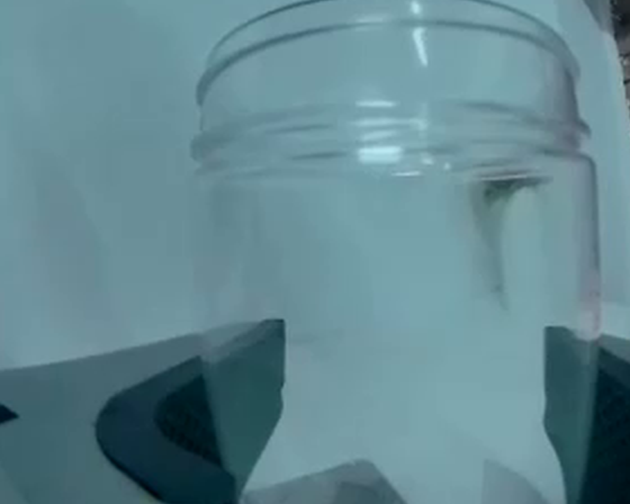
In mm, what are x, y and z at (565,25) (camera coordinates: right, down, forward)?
(426, -378, 390)

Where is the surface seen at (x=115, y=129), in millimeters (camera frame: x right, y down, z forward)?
(-250, -133, 391)

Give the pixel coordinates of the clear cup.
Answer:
(399, 248)

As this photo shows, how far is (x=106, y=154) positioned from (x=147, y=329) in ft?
0.699

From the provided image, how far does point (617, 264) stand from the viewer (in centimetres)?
48.1

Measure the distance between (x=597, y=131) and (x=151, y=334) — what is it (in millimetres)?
746

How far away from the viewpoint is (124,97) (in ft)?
1.269

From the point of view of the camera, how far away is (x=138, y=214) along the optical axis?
415 mm

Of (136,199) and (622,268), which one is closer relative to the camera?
(136,199)

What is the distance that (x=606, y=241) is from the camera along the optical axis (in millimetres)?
465

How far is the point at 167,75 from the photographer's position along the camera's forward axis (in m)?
0.395

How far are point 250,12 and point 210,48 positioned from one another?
79 mm

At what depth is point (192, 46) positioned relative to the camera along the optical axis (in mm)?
396

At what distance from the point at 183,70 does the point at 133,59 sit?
0.215 feet

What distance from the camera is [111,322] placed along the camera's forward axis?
42.2cm

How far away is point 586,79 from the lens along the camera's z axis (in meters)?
0.413
